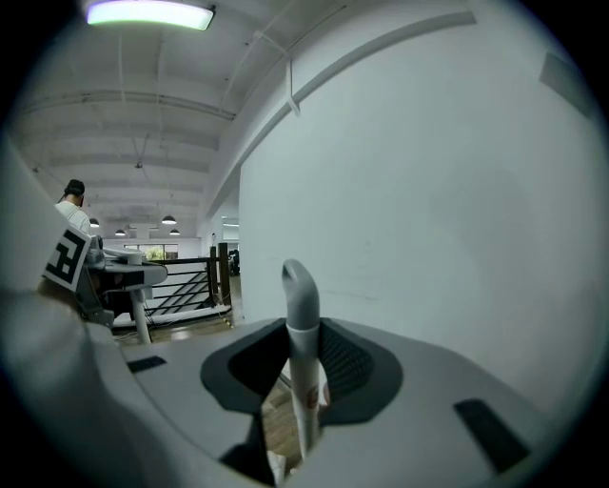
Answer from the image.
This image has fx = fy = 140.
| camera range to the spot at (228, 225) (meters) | 5.04 |
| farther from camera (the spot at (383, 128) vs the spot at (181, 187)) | spot at (181, 187) |
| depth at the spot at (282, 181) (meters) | 0.88 |
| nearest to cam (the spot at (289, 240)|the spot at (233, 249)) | spot at (289, 240) |
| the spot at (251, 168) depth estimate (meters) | 1.27 |
